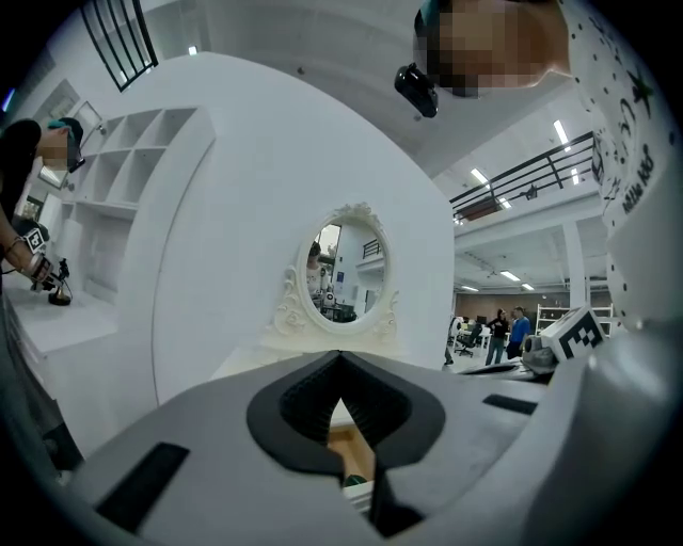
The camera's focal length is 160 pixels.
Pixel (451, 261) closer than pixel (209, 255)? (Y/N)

N

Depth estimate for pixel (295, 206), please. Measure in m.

0.806

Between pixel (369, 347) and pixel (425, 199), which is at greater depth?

pixel (425, 199)

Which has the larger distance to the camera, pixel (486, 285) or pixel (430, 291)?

pixel (486, 285)

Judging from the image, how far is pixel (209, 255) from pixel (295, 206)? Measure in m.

0.502

